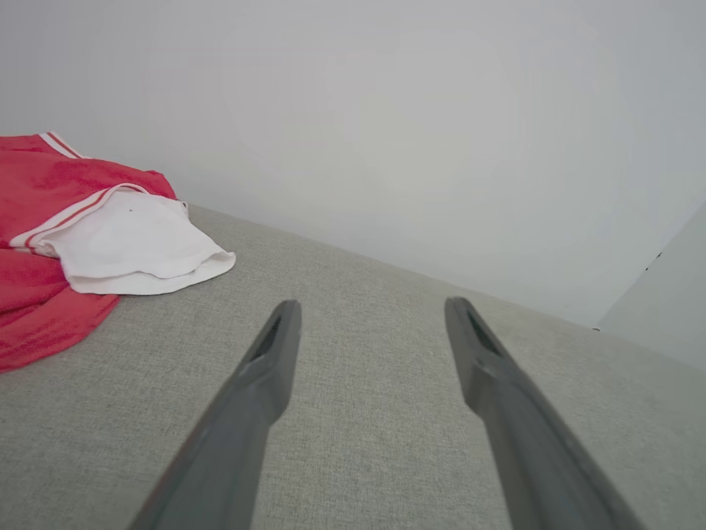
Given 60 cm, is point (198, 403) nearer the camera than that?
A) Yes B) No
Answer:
A) Yes
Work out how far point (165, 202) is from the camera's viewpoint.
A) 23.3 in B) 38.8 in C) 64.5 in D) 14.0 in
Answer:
D) 14.0 in
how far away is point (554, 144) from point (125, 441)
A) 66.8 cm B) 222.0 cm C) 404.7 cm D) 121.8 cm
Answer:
A) 66.8 cm
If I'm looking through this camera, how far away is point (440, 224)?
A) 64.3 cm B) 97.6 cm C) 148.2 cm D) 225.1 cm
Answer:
A) 64.3 cm
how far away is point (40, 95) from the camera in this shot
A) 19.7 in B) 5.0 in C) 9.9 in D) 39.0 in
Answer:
A) 19.7 in
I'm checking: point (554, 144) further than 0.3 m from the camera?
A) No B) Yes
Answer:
B) Yes
